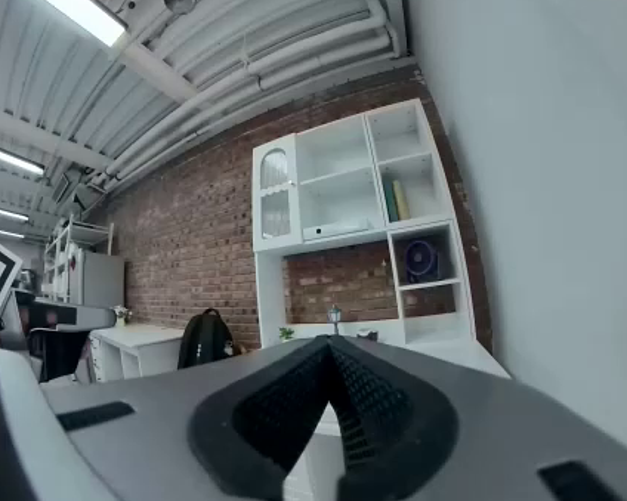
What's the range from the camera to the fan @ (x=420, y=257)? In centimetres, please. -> The distance between the lens and the fan @ (x=420, y=257) is 93.1cm.
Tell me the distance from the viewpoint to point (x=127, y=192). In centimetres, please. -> Looking through the camera, point (x=127, y=192) is about 278.2cm away.
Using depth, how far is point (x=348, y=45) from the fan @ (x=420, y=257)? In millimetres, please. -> The Euclidean distance from point (x=348, y=45) to the fan @ (x=420, y=257) measures 1497mm.
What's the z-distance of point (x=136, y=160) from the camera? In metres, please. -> The estimated depth of point (x=136, y=160) from the camera is 2.195m.
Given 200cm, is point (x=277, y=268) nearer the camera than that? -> Yep
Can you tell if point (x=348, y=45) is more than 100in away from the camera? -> Nope
